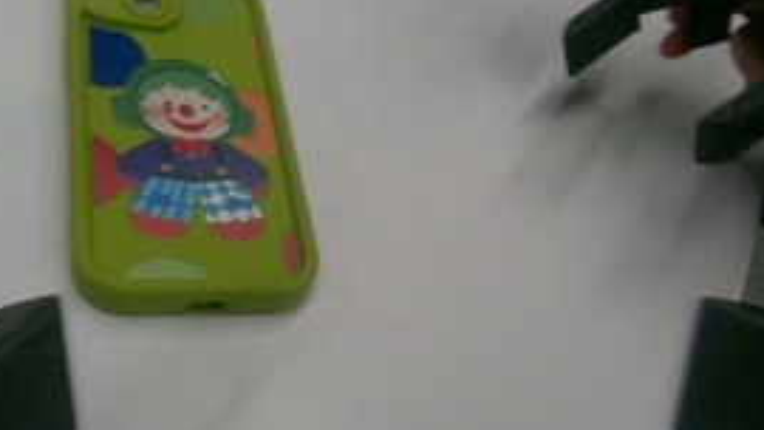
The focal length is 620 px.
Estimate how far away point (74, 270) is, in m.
0.176
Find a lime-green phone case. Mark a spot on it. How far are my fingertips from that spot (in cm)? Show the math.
Where the fingertips would meet: pixel (363, 319), depth ≈ 11.2 cm
Lime-green phone case: pixel (193, 244), depth ≈ 18.8 cm
Ahead = object depth - fingertip depth = 18.8 - 11.2 = 7.6 cm
Right of the fingertips ≈ -4.5 cm
Down from the fingertips ≈ -2.2 cm
Straight-line distance = sqrt(ahead^2 + right^2 + down^2) = sqrt(7.6^2 + (-4.5)^2 + (-2.2)^2) = 9.1 cm
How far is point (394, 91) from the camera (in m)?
0.272
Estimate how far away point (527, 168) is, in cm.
27.8
